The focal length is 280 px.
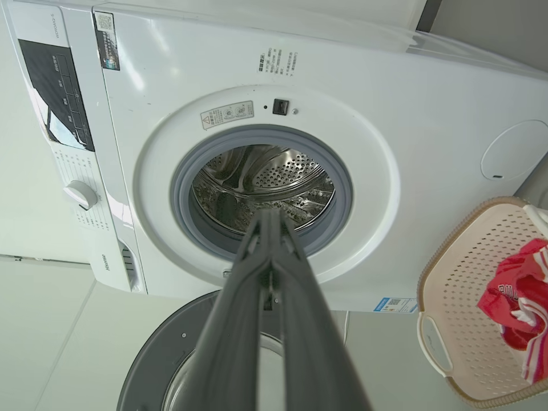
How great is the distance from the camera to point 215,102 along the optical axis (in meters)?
0.413

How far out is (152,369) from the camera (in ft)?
1.812

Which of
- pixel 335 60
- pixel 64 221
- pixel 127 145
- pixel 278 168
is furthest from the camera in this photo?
pixel 64 221

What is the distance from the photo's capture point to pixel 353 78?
0.382 m

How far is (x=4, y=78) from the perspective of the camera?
86.2cm

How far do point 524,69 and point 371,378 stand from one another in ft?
3.336

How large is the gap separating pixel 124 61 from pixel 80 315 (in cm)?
128.0

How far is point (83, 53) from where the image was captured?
1.167 feet

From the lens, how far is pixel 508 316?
470mm

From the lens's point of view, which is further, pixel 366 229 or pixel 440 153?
pixel 366 229

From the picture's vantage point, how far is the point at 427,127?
43.2cm

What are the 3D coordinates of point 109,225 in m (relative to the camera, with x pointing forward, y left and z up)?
(0.555, 0.329, -0.040)

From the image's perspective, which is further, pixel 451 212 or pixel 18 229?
pixel 18 229

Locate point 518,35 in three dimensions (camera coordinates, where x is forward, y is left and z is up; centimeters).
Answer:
(56.9, -50.5, 35.1)

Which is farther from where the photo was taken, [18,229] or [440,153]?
[18,229]

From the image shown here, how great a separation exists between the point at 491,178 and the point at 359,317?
0.866 m

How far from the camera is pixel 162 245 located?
60.2 cm

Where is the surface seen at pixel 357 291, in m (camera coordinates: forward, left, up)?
(0.705, -0.204, -0.214)

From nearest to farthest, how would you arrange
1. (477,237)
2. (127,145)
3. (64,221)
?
(127,145) < (477,237) < (64,221)

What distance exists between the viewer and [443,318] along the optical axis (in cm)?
55.9

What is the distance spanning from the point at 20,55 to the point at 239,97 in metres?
0.303

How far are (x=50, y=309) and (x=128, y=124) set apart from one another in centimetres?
127.7

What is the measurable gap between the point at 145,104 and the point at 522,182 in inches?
25.61
